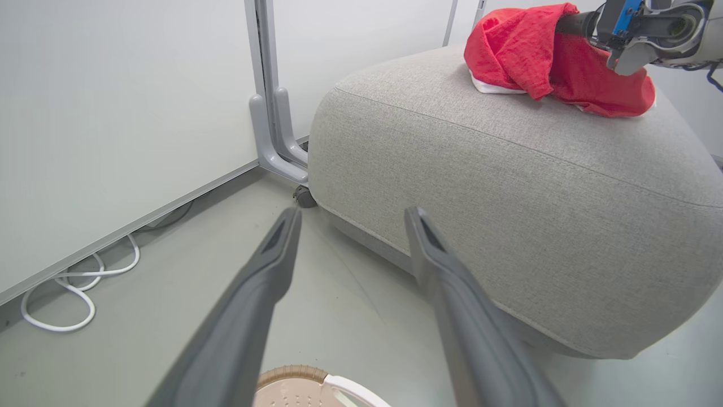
point [122, 299]/the grey post at [271, 113] closer to camera	Point [122, 299].
the red garment at [514, 50] depth	320 millimeters.
point [243, 59] depth from viewpoint	579 millimeters.
viewer distance to point [182, 168]	563 millimeters.
